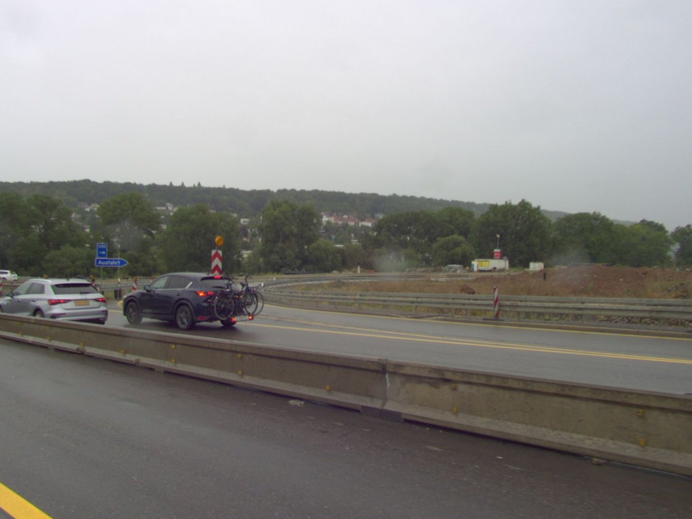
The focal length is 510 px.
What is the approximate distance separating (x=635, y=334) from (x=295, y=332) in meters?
9.01

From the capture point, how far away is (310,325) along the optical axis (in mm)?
15955

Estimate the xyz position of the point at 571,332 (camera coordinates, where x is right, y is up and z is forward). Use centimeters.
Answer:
(627, -201, 1493)

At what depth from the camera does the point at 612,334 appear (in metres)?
14.3

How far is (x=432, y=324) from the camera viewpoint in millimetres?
17113

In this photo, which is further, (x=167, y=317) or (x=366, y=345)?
(x=167, y=317)

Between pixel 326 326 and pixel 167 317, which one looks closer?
pixel 167 317

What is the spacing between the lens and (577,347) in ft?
37.2

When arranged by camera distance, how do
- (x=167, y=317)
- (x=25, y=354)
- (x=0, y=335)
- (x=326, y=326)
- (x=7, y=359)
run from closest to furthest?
(x=7, y=359)
(x=25, y=354)
(x=0, y=335)
(x=167, y=317)
(x=326, y=326)

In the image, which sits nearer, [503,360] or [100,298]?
[503,360]

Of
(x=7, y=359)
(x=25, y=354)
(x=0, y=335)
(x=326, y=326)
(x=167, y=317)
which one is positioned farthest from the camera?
(x=326, y=326)

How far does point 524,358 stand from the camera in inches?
384

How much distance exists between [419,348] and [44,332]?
803 centimetres

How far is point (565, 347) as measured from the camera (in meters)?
11.5

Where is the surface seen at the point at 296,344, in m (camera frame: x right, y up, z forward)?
(-1.13, -1.87, 11.32)

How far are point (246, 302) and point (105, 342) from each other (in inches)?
192

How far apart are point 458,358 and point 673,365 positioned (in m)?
3.40

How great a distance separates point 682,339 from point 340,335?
843 centimetres

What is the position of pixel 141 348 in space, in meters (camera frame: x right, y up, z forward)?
(-3.37, -1.43, 8.00)

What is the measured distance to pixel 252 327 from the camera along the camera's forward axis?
15.1m

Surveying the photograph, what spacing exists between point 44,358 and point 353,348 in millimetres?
6279

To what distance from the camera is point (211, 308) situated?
1325 cm

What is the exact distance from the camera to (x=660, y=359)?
9.72 m
